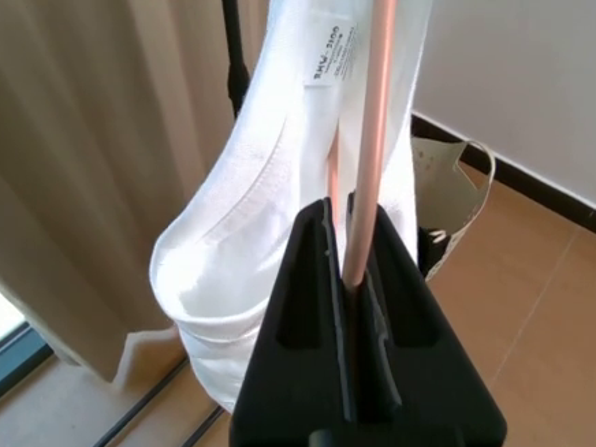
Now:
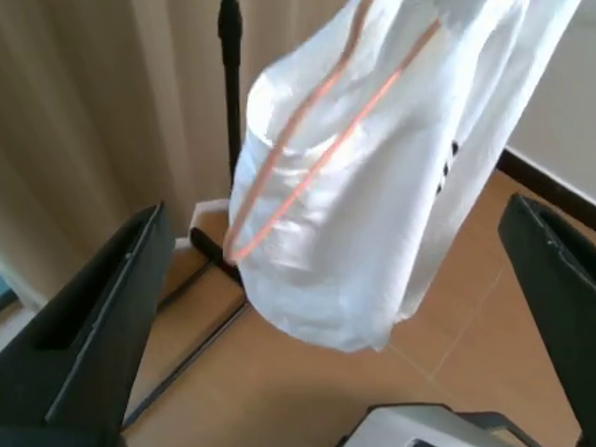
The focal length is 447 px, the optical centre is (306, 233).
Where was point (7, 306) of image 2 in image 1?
[43, 361]
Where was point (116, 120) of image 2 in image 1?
[140, 179]
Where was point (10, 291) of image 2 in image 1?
[46, 347]
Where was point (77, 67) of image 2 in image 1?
[101, 133]
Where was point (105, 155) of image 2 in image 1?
[131, 211]
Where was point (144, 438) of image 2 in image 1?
out of view
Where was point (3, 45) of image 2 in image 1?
[31, 122]
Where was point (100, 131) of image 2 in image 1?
[125, 190]
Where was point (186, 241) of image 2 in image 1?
hidden
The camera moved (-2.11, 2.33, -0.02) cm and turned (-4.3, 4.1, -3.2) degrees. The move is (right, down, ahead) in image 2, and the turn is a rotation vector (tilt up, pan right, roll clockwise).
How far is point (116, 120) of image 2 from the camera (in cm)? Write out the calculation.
Same point in image 1: (140, 179)
Lens distortion: small
With the camera's turn undone = (140, 179) rotated by (4.3, -4.1, 3.2) degrees = (105, 132)
Disparity in y = 132 − 120 = 12 px
Pixels from centre = 132 − 233 = -101 px
Depth = (focal length × move down − pixels from centre × move ahead) / disparity = (447 × 2.33 − (-101) × (-0.02)) / 12 = (1041.51 − 2.02) / 12 = 1039.49 / 12 = 86.6 cm
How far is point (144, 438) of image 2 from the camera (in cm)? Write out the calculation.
Same point in image 1: out of view, so can't triangulate
Depth by eye ≈ 102.0 cm
